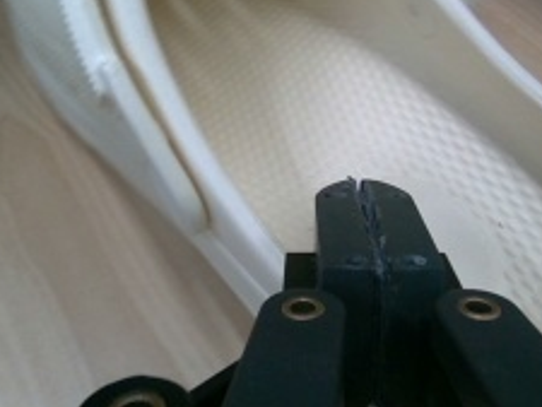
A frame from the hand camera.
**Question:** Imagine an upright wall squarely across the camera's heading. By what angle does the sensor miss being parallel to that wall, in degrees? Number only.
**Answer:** 63

